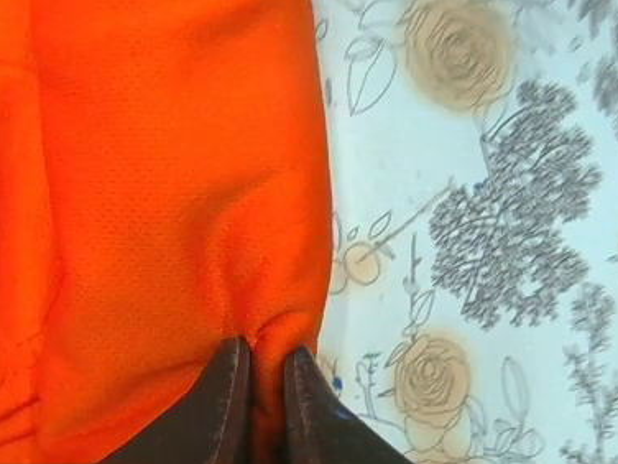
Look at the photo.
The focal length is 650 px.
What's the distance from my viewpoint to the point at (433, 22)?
21.3 centimeters
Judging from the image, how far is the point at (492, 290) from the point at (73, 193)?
13.3 centimeters
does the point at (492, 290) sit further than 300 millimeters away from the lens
no
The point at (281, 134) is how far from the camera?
13.9 centimeters
